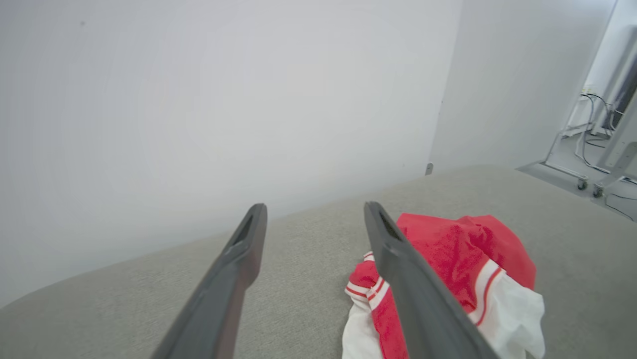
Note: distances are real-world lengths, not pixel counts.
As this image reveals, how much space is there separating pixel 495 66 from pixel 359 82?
0.649 meters

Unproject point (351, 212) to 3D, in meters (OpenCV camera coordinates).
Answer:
(0.062, 0.071, 0.452)

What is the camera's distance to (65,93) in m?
0.358

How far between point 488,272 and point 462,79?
78.0cm

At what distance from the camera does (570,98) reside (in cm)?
119.6

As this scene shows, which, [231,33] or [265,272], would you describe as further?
[231,33]

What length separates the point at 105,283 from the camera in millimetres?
339

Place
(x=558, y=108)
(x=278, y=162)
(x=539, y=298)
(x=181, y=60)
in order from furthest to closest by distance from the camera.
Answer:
1. (x=558, y=108)
2. (x=278, y=162)
3. (x=181, y=60)
4. (x=539, y=298)

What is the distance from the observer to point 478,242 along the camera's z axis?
0.848 ft

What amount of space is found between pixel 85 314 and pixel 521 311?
19.26 inches

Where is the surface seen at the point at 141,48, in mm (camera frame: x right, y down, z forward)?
(-278, -198, 374)

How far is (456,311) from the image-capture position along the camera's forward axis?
0.187 feet

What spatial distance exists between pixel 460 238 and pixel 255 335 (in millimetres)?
245

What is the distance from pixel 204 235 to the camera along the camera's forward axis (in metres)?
0.565

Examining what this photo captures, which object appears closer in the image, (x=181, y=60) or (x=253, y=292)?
(x=253, y=292)

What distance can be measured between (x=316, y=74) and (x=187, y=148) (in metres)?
0.301

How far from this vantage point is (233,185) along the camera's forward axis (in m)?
0.543

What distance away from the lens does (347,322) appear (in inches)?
10.41

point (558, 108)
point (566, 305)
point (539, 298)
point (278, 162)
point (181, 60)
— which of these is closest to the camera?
point (539, 298)

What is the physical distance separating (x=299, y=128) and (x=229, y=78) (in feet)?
0.581

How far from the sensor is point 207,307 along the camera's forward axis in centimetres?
6.1

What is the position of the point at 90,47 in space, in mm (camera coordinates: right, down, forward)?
(-339, -190, 347)

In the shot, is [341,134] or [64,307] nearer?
[64,307]
